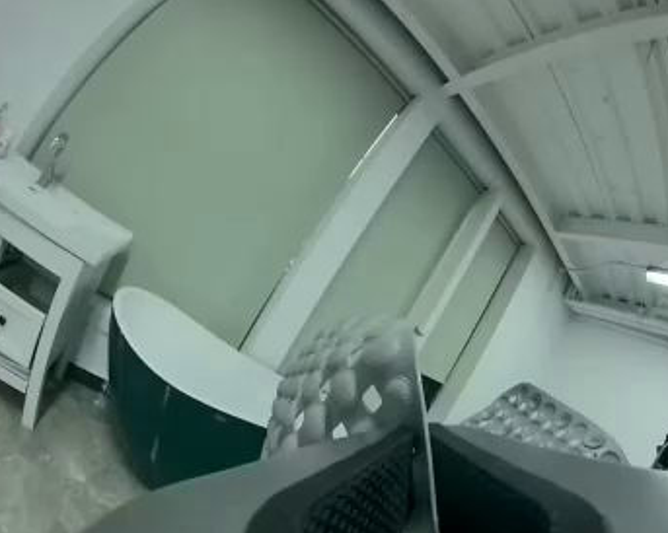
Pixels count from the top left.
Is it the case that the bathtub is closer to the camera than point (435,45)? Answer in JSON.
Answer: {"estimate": true}
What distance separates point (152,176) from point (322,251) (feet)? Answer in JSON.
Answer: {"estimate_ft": 3.3}
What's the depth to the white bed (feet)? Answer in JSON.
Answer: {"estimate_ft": null}
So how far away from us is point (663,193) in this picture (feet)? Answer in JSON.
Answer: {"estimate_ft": 4.2}
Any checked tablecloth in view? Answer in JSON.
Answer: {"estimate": false}
